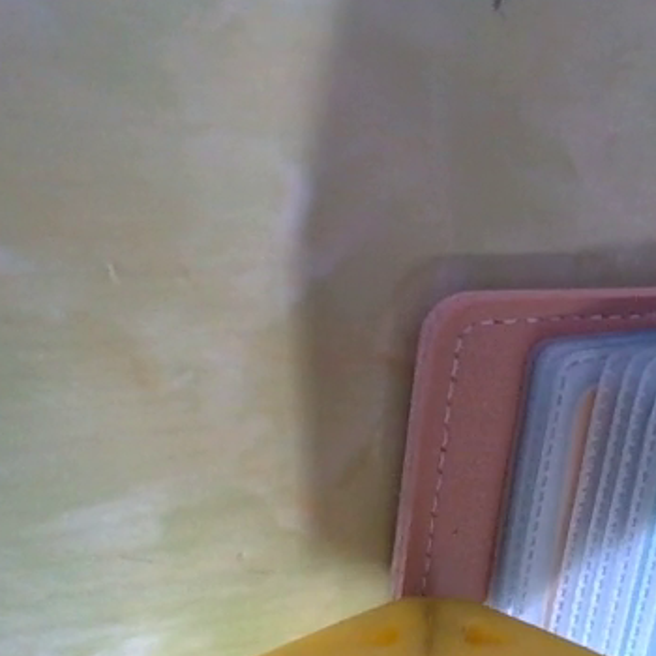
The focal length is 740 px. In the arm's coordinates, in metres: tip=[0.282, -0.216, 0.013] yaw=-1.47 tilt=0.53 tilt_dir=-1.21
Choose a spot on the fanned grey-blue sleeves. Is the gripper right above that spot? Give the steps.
Fanned grey-blue sleeves: at (608, 454)
Where the gripper would land: (430, 591)
Error right in the picture ≈ 0.017 m
Error up in the picture ≈ 0.020 m
Picture right, in the arm's axes = (cos(yaw), sin(yaw)) = (cos(-1.47), sin(-1.47)) = (0.101, -0.995)
Picture up, in the arm's axes = (-sin(yaw), cos(yaw)) = (0.995, 0.101)
Move = error right * picture right + error up * picture up = 0.017 * (0.101, -0.995) + 0.020 * (0.995, 0.101) = (0.022, -0.015) m
New position = tip + move = (0.282, -0.216) + (0.022, -0.015) = (0.304, -0.231) m
Length of the move = sqrt(0.022^2 + (-0.015)^2) = 0.027 m
Lined up (within 0.02 m)? 0.027 >= 0.02, so no
